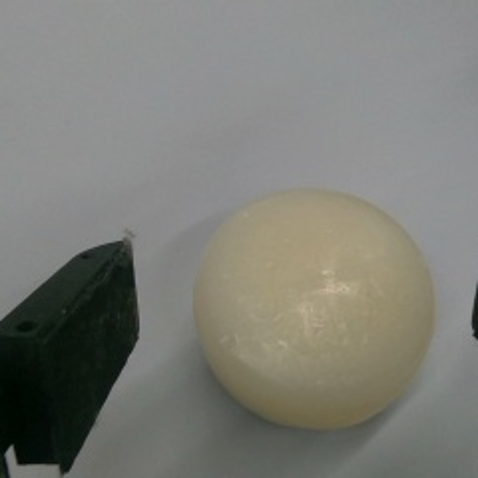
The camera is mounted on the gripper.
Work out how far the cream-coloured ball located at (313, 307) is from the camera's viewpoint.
About 10.9 centimetres
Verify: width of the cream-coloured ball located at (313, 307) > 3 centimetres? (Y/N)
Y
